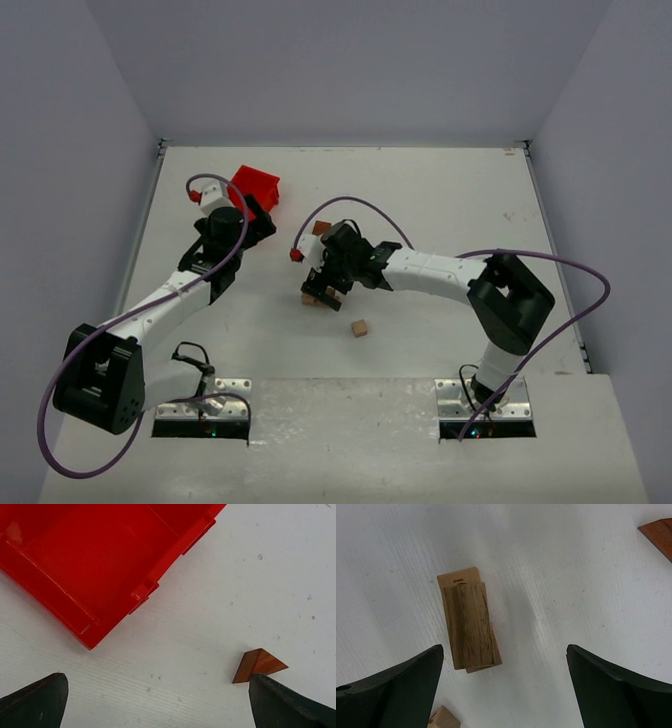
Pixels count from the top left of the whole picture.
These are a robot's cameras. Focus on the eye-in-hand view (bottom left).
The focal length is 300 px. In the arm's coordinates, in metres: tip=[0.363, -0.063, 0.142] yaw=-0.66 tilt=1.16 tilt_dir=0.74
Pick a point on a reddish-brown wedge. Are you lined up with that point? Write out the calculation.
Reddish-brown wedge: at (259, 666)
Where the gripper would land, going straight down: (103, 712)
Offset right in the picture ≈ 0.152 m
Offset up in the picture ≈ 0.050 m
Picture right, in the arm's axes = (cos(yaw), sin(yaw)) = (cos(-0.66), sin(-0.66)) = (0.790, -0.613)
Picture up, in the arm's axes = (-sin(yaw), cos(yaw)) = (0.613, 0.790)
Move = offset right * picture right + offset up * picture up = 0.152 * (0.790, -0.613) + 0.050 * (0.613, 0.790) = (0.151, -0.054) m
Goal = tip + move = (0.363, -0.063) + (0.151, -0.054) = (0.514, -0.117) m
Distance to move = sqrt(0.151^2 + (-0.054)^2) = 0.160 m
Lined up (within 0.02 m)? 0.160 >= 0.02, so no
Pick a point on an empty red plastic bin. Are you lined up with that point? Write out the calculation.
Empty red plastic bin: at (105, 542)
Where the gripper would land, going straight down: (103, 712)
Offset right in the picture ≈ -0.013 m
Offset up in the picture ≈ 0.166 m
Picture right, in the arm's axes = (cos(yaw), sin(yaw)) = (cos(-0.66), sin(-0.66)) = (0.790, -0.613)
Picture up, in the arm's axes = (-sin(yaw), cos(yaw)) = (0.613, 0.790)
Move = offset right * picture right + offset up * picture up = -0.013 * (0.790, -0.613) + 0.166 * (0.613, 0.790) = (0.091, 0.139) m
Goal = tip + move = (0.363, -0.063) + (0.091, 0.139) = (0.454, 0.076) m
Distance to move = sqrt(0.091^2 + 0.139^2) = 0.166 m
Lined up (within 0.02 m)? 0.166 >= 0.02, so no
